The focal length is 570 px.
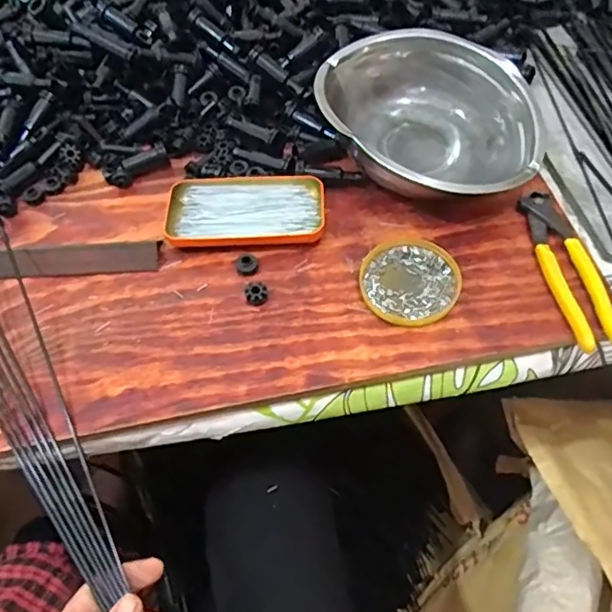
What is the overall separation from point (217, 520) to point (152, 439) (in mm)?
154

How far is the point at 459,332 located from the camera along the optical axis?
0.468 meters

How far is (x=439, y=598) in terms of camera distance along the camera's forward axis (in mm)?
907

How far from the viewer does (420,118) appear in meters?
0.604

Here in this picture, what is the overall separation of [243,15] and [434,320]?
420mm

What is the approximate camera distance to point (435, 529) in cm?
105.8

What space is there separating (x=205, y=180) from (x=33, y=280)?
0.594 feet

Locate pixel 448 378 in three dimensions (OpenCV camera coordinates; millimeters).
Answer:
(118, 60, 473)

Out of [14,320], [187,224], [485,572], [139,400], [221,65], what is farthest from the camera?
[485,572]

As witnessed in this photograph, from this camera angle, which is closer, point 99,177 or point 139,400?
point 139,400

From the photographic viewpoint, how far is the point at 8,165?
1.862 ft

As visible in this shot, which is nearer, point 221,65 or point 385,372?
point 385,372

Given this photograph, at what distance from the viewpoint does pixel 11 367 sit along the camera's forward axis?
463mm

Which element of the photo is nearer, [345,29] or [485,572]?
[345,29]

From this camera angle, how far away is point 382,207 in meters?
0.549

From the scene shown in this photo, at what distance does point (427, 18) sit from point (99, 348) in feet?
1.673

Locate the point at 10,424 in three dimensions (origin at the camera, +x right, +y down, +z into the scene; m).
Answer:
(-0.225, 0.090, 0.436)

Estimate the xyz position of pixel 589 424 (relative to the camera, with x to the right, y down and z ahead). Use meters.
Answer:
(0.344, 0.144, 0.695)

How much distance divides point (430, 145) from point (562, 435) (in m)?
0.369

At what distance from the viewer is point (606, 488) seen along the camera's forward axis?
602mm

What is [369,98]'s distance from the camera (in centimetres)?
58.9

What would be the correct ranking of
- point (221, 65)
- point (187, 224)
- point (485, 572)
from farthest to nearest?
point (485, 572), point (221, 65), point (187, 224)

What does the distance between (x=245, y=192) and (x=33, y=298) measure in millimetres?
210
